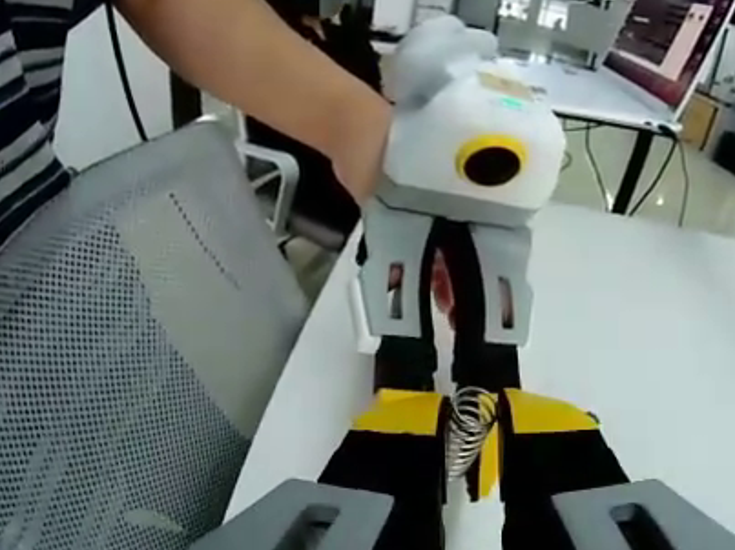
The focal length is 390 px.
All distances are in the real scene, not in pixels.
> Measure the straight-line distance from the spot at (526,303) to the spot at (356,487).
roughly 125 millimeters
> How far off is the spot at (504,217) from whoever took this picture?
roughly 168 millimeters
> How much larger is the depth of the spot at (586,70) than that of the spot at (526,303)?
roughly 494 millimeters
> Range to the spot at (356,487)?
roughly 72 millimeters
> What distance separates the spot at (290,425) from the camera?
roughly 248 millimeters
> Distance of the spot at (152,356) from the lens?
roughly 202 millimeters
> Work out how far the spot at (621,255) is from the camera's viewpoint.
roughly 401 millimeters
